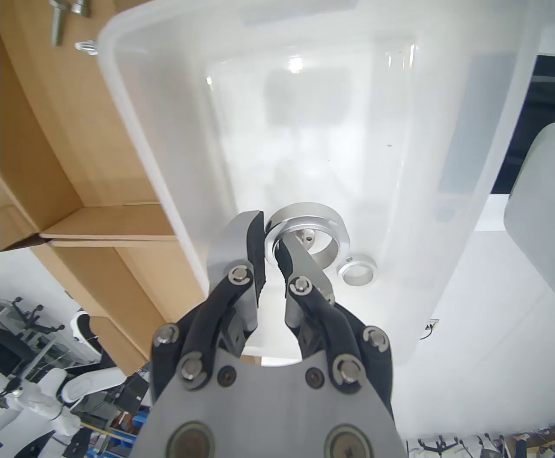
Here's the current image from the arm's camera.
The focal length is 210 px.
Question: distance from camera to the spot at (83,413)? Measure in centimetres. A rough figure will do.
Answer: 272cm

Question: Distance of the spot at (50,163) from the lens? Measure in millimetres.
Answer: 236mm

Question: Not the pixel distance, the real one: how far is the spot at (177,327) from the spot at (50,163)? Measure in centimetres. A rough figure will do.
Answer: 31cm

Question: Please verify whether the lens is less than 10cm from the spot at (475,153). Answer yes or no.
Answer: no

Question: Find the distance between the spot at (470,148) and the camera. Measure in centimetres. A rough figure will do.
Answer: 17cm

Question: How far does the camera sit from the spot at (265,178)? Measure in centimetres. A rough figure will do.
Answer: 22cm

